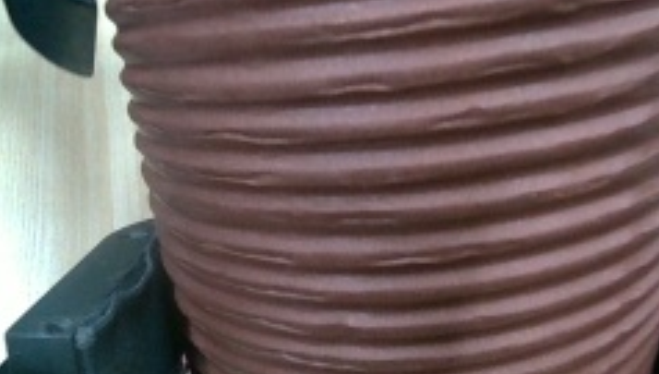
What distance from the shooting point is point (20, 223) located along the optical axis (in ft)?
0.845

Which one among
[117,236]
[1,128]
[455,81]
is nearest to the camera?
[455,81]

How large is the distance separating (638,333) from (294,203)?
0.042 m

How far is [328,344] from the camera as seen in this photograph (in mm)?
60

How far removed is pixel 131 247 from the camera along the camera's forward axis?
83 mm

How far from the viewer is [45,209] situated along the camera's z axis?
26.1cm

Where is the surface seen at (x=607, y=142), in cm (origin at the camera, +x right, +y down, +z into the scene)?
(2.5, -0.4, 5.2)

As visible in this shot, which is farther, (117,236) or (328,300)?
(117,236)

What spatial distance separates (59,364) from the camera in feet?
0.209

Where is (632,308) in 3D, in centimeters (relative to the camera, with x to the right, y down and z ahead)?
(3.3, 1.3, 6.2)

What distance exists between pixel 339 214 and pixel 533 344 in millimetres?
24

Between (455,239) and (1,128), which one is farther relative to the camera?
(1,128)

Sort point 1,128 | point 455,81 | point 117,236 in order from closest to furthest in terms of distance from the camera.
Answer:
point 455,81
point 117,236
point 1,128

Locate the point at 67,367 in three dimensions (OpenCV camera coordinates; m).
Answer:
(-0.028, 0.019, 0.064)

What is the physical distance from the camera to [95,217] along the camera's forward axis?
0.255m

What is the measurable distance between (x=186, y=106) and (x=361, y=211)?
0.78 inches

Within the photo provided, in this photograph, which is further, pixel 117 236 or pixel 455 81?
pixel 117 236

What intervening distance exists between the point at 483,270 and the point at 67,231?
23.1cm

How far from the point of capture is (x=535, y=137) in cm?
5.0

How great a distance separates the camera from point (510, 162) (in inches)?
1.99

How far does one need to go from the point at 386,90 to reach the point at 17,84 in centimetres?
32.3

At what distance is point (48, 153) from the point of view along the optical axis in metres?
0.284

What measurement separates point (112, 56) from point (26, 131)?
0.199 feet
